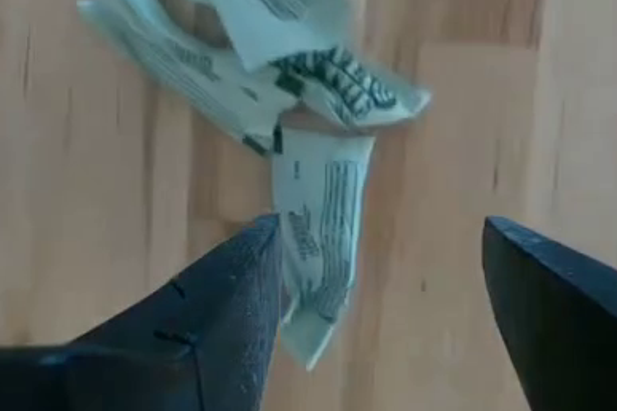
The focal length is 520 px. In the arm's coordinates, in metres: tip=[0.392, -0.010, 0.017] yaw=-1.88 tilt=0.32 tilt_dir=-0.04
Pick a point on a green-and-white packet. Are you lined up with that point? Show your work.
Green-and-white packet: at (319, 168)
Spot straight below the gripper: (385, 212)
Offset right in the picture: about -0.016 m
Offset up in the picture: about 0.012 m
Picture right, in the arm's axes = (cos(yaw), sin(yaw)) = (cos(-1.88), sin(-1.88)) = (-0.304, -0.953)
Picture up, in the arm's axes = (-sin(yaw), cos(yaw)) = (0.953, -0.304)
Move = offset right * picture right + offset up * picture up = -0.016 * (-0.304, -0.953) + 0.012 * (0.953, -0.304) = (0.016, 0.012) m
Target = tip + move = (0.392, -0.010) + (0.016, 0.012) = (0.408, 0.002) m
Distance to move = sqrt(0.016^2 + 0.012^2) = 0.02000 m
Lined up (within 0.02 m)? 0.02000 >= 0.02, so no
